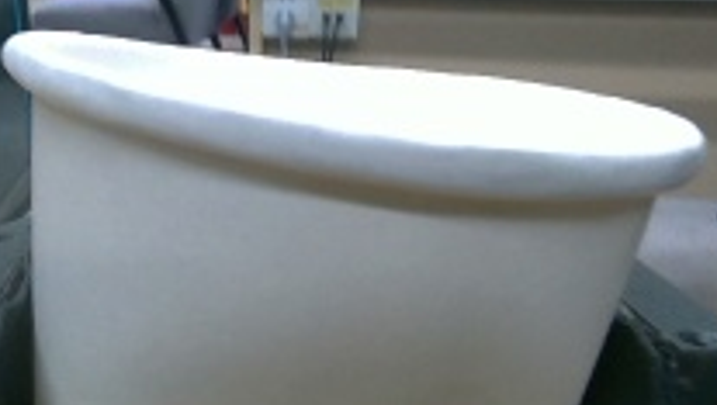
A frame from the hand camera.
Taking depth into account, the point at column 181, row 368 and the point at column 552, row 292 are 30 millimeters apart.
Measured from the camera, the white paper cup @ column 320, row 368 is 58 millimeters away.
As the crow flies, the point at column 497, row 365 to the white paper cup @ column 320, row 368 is 15 millimeters.
